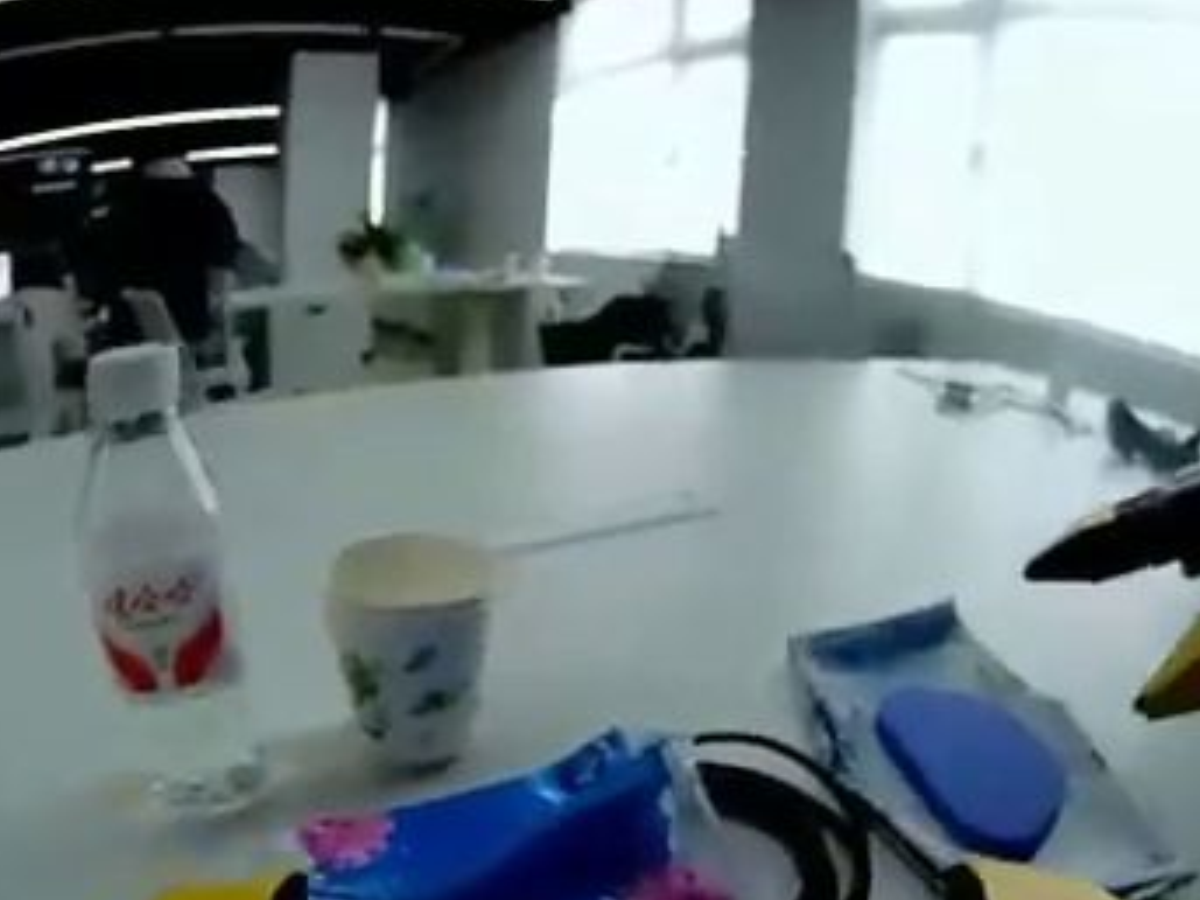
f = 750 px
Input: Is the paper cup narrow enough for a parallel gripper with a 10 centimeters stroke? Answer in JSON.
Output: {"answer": true}
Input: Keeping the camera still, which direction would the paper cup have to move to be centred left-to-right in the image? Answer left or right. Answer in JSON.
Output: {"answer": "right"}
